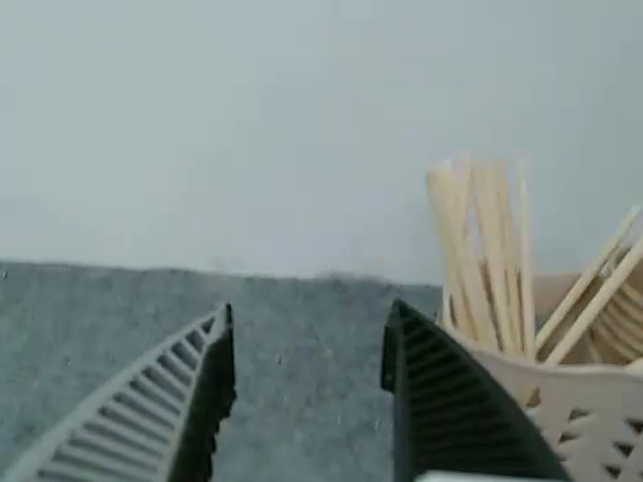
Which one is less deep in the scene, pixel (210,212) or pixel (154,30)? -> pixel (154,30)
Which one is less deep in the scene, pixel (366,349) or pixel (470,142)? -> pixel (366,349)
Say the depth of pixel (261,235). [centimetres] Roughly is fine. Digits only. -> 54
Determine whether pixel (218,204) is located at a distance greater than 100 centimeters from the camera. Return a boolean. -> False
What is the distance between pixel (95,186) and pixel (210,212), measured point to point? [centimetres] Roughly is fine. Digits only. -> 10
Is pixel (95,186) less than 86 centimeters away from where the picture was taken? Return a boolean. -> True
